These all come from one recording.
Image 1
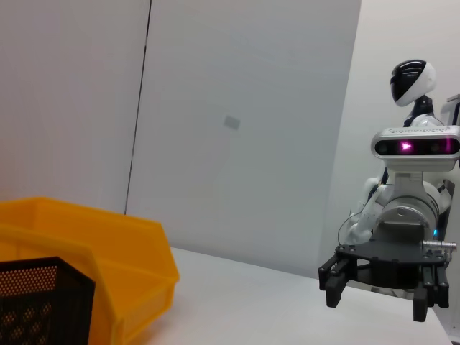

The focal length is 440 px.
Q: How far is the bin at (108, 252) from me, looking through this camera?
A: Somewhere near 54.9 cm.
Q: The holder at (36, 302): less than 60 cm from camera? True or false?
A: True
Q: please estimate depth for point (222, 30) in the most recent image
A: Roughly 84.2 cm.
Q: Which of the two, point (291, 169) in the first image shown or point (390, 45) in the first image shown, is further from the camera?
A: My answer is point (390, 45) in the first image shown.
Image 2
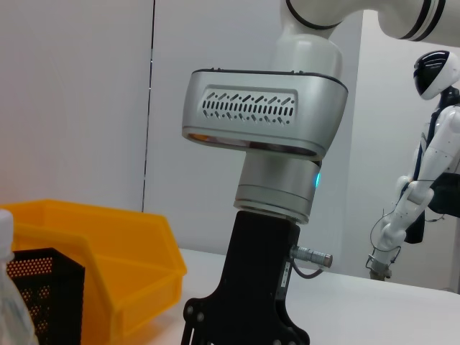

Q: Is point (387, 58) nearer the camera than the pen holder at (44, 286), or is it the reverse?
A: The pen holder at (44, 286) is closest.
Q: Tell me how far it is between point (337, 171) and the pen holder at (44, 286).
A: approx 59.3 cm
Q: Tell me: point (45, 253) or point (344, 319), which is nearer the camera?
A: Point (45, 253), I think.
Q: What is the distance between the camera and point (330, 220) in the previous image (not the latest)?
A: The depth is 250.2 cm.
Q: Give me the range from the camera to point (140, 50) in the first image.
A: Estimated at 86.1 cm.
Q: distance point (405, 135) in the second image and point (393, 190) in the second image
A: Around 30.3 cm, point to point.
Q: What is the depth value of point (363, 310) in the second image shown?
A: Point (363, 310) in the second image shown sits about 60.7 cm away.
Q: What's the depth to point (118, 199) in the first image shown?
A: Point (118, 199) in the first image shown sits about 87.4 cm away.
